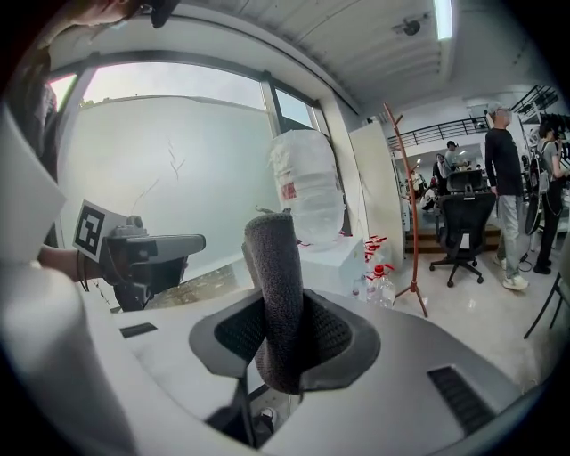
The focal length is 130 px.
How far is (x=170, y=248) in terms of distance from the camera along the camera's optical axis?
0.462ft

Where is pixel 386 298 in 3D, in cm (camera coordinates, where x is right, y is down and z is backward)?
(78.4, 56.9, -82.5)

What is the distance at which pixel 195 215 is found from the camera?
0.72 metres

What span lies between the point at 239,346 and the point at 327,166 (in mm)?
507

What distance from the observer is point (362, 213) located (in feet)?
5.21

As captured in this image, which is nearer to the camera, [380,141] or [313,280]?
[313,280]

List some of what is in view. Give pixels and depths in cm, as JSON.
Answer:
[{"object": "grey cloth", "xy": [277, 295], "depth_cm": 8.0}]

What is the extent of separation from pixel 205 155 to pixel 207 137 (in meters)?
0.15

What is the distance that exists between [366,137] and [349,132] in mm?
293

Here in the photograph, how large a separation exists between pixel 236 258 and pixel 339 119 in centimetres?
205.7

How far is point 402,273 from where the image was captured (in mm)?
1322

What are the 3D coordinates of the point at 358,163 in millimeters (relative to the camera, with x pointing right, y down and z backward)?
(907, -778, -1482)

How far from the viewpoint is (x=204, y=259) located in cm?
73.7

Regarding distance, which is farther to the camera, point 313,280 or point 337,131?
point 337,131

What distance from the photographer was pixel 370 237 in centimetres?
155.6

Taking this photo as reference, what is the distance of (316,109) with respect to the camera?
164.0 centimetres

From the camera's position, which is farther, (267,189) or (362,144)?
(362,144)

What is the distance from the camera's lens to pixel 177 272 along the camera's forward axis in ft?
0.56
